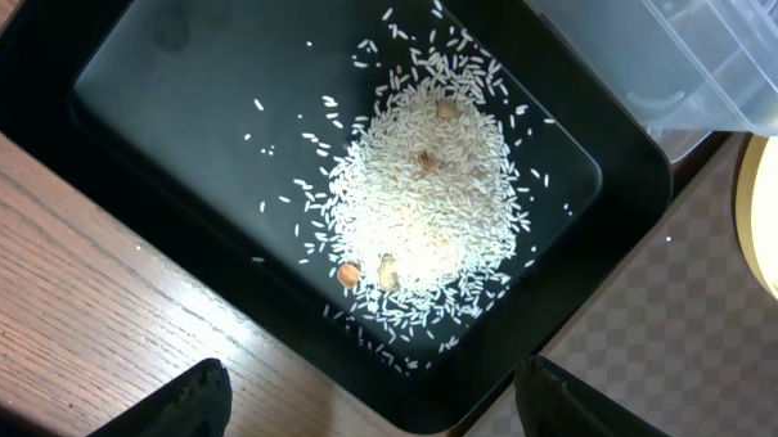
> In this wrist-cam shot, is the black tray @ (133,121) on the left or the right side of the fingers? Answer in a sentence.
To line up with the black tray @ (133,121), the gripper must shift left.
> Give me the range from the camera to the black tray @ (133,121). Answer in a sentence.
The camera sees the black tray @ (133,121) at a depth of 21.4cm.
